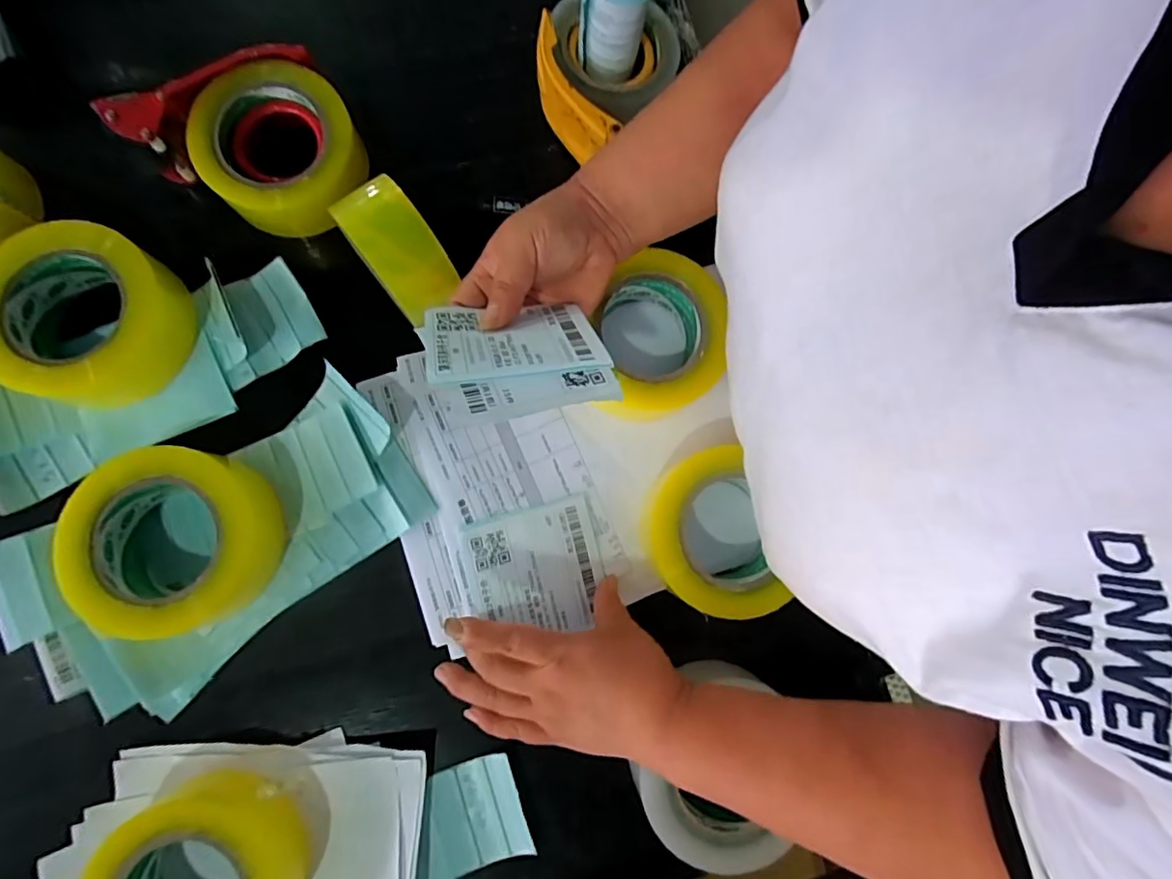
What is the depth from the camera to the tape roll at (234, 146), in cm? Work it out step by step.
Edges: (185, 147), (365, 147)
Real size parallel to the image plane ~ 14.3 cm
Size in pixels = 365 - 185 = 180 px
Focal length ~ 550 px
Depth = focal length * real size / size in pixels = 550 * 14.3 / 180 = 43.7 cm
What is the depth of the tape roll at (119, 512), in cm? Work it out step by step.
Edges: (52, 540), (289, 540)
Real size parallel to the image plane ~ 16.8 cm
Size in pixels = 289 - 52 = 237 px
Depth = focal length * real size / size in pixels = 550 * 16.8 / 237 = 39.0 cm
